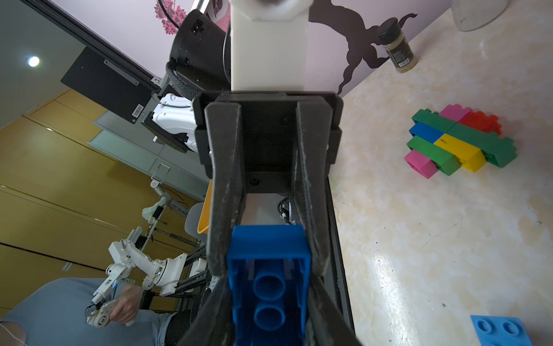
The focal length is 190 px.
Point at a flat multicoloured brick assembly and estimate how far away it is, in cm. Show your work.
Location: (458, 141)
Endpoints: (453, 105), (462, 166)
Apparent size = √((462 - 453)² + (166 - 105)²) = 62 px
Actual size ≈ 9.1 cm
Depth = focal length × actual size / apparent size = 190 × 9.1 / 62 = 27.9 cm
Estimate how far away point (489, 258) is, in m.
0.217
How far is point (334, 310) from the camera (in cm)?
6.9
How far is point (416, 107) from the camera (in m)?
0.383
